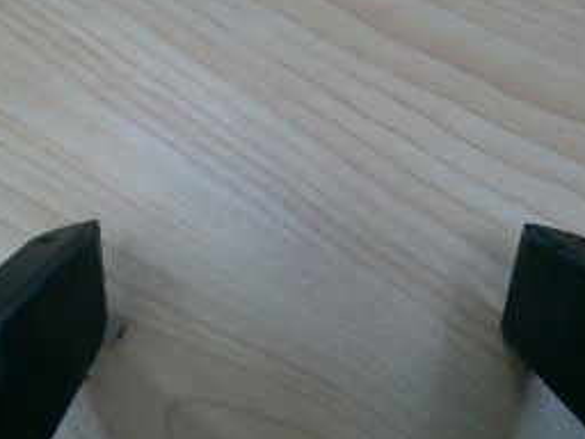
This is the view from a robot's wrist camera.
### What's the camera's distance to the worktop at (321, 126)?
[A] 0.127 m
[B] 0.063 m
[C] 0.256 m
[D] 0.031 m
A

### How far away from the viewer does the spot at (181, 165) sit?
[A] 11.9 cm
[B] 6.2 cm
A

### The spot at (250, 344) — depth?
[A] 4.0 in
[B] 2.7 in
A

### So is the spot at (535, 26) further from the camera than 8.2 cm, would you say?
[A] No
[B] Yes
B

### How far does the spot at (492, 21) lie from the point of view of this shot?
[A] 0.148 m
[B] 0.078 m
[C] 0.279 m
A

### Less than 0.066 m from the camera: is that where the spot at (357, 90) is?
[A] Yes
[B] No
B

